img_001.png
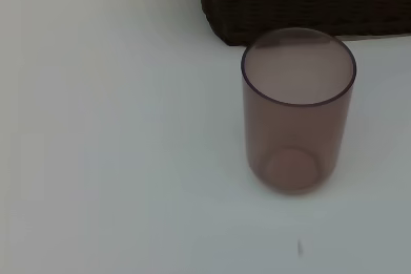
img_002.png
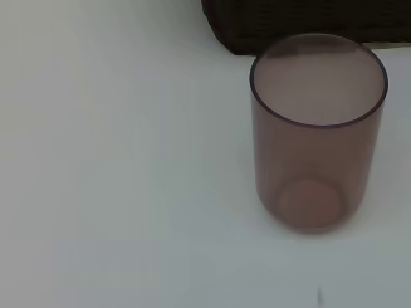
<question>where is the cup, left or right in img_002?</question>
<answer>Right.</answer>
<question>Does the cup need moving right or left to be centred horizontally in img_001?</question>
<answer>Left.</answer>
